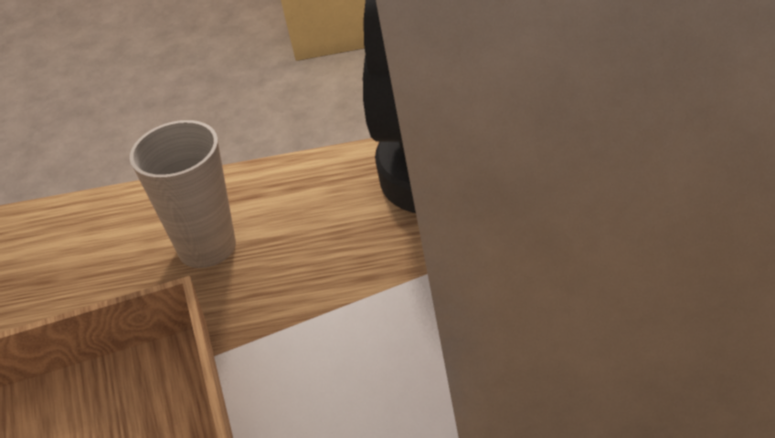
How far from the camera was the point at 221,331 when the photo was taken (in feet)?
3.551

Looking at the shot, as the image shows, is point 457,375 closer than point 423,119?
No

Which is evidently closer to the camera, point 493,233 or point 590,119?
point 590,119

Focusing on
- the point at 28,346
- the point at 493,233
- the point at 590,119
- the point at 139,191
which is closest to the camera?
the point at 590,119

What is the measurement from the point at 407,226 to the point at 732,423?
1.281 ft

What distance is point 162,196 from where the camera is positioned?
3.546ft

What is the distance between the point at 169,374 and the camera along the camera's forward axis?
105.1cm

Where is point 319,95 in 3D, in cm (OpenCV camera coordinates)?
(-15.1, -27.5, 291.5)

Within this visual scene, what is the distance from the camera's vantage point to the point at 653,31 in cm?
63.6

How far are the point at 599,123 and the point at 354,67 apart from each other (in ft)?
7.629

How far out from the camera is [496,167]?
2.274 ft

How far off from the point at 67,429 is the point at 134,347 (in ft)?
0.299

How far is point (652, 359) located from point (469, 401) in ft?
0.379

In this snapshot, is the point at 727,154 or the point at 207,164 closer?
the point at 727,154

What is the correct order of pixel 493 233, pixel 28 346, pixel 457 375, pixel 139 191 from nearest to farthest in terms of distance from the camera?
pixel 493 233 → pixel 457 375 → pixel 28 346 → pixel 139 191

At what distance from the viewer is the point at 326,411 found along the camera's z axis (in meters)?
0.998

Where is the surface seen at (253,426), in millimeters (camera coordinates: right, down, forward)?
(-102, 158, 998)

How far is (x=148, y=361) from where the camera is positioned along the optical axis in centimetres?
106.5

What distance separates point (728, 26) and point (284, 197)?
626 millimetres

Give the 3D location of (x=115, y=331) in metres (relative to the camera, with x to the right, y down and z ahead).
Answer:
(-0.220, 0.091, 1.065)

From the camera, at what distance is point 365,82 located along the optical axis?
3.579 feet

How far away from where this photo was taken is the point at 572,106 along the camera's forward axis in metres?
0.666

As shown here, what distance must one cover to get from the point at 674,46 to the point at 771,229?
0.457 feet
